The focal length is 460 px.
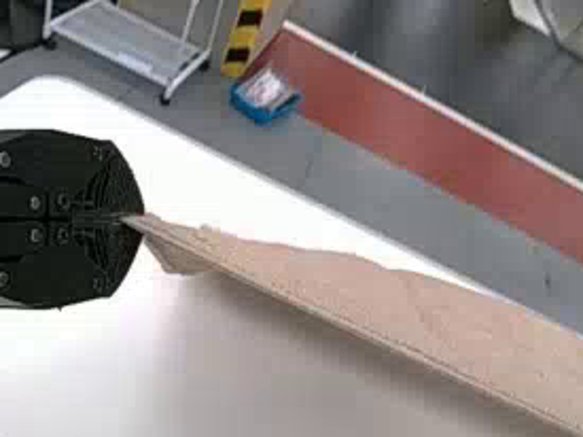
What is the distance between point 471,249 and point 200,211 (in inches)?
71.17

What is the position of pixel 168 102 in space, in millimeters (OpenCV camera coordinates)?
(-508, -479, 1906)

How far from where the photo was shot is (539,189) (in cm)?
272.1

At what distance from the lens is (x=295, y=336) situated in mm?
456

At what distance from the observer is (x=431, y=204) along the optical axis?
2.169 metres

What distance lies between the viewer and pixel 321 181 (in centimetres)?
196.3

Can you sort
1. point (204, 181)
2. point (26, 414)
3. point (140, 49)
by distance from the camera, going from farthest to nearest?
1. point (140, 49)
2. point (204, 181)
3. point (26, 414)

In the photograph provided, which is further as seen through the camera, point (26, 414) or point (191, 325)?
point (191, 325)

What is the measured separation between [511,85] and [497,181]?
1.688 meters

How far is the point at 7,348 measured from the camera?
1.145 feet

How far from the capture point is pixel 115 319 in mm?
396

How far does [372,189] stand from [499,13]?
15.287 ft

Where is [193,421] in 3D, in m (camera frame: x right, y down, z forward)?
(-0.078, 0.163, 0.369)

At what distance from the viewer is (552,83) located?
439.6 cm

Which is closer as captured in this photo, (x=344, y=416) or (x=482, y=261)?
(x=344, y=416)

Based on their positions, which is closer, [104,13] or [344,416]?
[344,416]

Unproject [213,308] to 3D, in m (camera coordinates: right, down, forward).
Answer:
(-0.075, 0.086, 0.440)

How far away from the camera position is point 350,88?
104.29 inches

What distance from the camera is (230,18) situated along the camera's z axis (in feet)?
6.597

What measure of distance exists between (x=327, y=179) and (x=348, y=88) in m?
0.892

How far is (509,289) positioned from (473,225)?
0.356 m

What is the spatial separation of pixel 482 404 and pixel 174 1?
80.91 inches

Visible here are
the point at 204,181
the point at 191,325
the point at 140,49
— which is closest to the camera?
the point at 191,325
